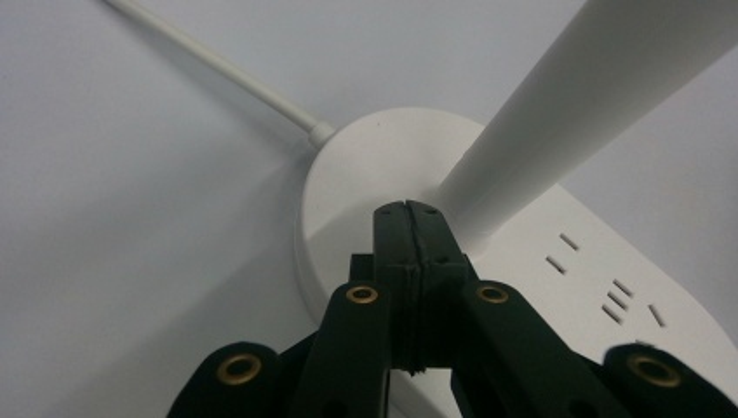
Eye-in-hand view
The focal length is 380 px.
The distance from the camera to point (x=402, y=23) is 222 millimetres.
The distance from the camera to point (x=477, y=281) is 75 millimetres.
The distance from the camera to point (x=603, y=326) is 124 millimetres.
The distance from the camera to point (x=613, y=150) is 219 millimetres.
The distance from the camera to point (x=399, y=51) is 209 millimetres.
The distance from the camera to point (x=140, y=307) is 118 millimetres.
